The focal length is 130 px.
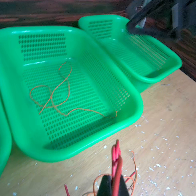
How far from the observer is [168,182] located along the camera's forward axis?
0.300m

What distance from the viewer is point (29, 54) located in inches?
17.54

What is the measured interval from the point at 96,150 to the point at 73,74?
25.3 cm

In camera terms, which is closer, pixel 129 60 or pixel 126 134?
pixel 126 134

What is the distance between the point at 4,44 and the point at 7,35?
0.024 meters

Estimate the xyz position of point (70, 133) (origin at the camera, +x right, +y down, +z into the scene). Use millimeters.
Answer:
(-64, 82, 335)

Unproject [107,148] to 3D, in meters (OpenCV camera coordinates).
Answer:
(0.026, 0.118, 0.331)

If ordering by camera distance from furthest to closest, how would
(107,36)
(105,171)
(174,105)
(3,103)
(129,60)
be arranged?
(107,36)
(129,60)
(174,105)
(105,171)
(3,103)

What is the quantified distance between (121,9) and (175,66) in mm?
380

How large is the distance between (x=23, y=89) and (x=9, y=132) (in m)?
0.194

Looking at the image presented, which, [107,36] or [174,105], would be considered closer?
[174,105]

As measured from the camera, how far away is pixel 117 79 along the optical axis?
36.4 cm

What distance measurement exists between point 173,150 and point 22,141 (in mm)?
363

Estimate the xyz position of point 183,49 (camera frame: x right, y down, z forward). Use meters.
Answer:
(0.428, -0.227, 0.645)

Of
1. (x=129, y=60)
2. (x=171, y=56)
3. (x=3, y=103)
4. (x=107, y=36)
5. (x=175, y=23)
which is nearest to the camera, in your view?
(x=175, y=23)

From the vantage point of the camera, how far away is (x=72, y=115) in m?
0.367

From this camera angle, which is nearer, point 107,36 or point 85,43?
point 85,43

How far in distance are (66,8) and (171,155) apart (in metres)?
0.554

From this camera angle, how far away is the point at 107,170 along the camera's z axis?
0.298 metres

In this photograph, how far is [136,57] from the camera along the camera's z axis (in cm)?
61.6

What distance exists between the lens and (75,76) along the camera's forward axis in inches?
18.18

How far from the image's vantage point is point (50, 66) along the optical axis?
0.472m

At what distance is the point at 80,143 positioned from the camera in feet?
0.748
